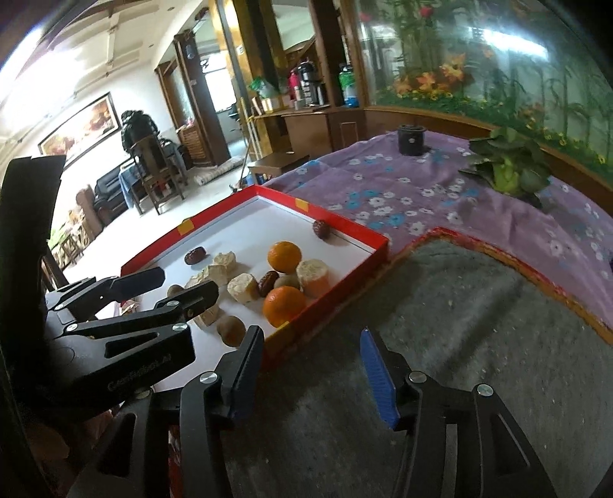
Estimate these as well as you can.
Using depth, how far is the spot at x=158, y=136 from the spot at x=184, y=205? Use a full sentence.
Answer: The spot at x=158, y=136 and the spot at x=184, y=205 are 3 feet apart.
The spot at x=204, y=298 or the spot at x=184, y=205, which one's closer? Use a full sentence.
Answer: Of the spot at x=184, y=205 and the spot at x=204, y=298, the one in front from the camera's view is the spot at x=204, y=298.
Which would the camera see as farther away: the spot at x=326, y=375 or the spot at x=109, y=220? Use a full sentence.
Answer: Seen from the camera, of the spot at x=326, y=375 and the spot at x=109, y=220 the further one is the spot at x=109, y=220.
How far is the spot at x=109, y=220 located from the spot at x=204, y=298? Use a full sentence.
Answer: From the spot at x=109, y=220 to the spot at x=204, y=298 it is 15 feet.
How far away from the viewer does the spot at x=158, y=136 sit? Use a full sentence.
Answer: From where the picture was taken, the spot at x=158, y=136 is about 7 feet away.
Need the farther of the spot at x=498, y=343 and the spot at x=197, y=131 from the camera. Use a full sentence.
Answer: In terms of distance to the camera, between the spot at x=498, y=343 and the spot at x=197, y=131 the larger belongs to the spot at x=197, y=131.
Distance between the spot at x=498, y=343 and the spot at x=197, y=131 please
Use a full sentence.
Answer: As the crow flies, the spot at x=498, y=343 to the spot at x=197, y=131 is 14 feet.
